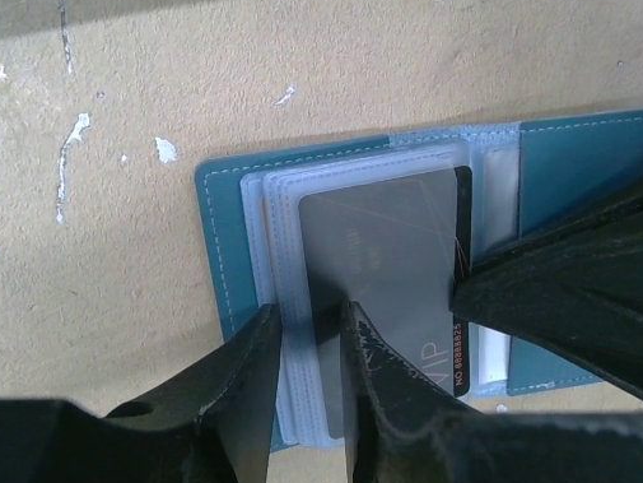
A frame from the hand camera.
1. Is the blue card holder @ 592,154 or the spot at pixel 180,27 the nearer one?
spot at pixel 180,27
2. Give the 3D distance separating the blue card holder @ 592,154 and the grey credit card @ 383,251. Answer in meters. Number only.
0.075
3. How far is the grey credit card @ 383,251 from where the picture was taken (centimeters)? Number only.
15.3
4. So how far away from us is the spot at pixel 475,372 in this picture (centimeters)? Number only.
18.1
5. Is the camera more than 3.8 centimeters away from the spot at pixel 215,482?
yes
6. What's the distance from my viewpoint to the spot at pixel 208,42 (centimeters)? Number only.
13.0
